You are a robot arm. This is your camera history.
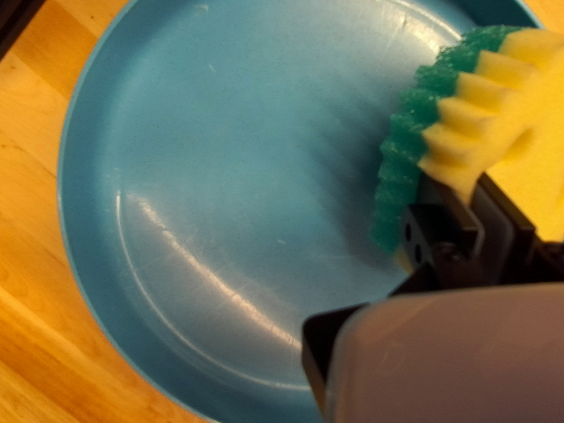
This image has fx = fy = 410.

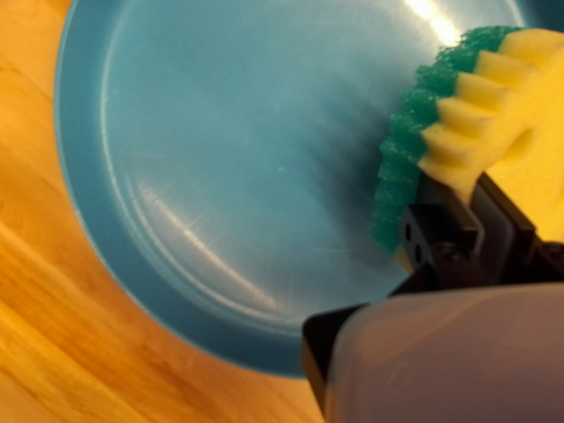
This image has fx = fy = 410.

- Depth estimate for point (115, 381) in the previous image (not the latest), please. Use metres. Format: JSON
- {"answer_m": 0.240}
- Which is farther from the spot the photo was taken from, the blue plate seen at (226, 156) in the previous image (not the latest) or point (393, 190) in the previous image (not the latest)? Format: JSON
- {"answer": "blue plate seen at (226, 156) in the previous image (not the latest)"}
